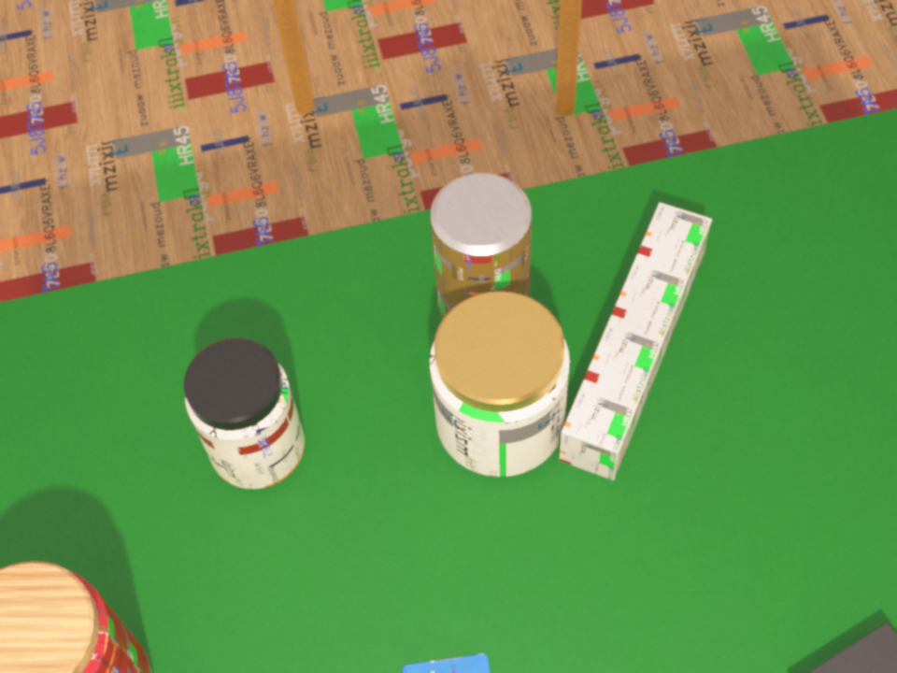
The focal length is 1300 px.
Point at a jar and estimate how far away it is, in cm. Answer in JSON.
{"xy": [500, 382], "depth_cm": 80.1}
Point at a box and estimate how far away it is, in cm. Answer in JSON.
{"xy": [634, 342], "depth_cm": 88.2}
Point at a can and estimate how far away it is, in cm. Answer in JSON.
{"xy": [480, 238], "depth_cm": 83.7}
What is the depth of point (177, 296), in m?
0.970
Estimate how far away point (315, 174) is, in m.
1.848
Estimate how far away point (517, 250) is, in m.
0.847
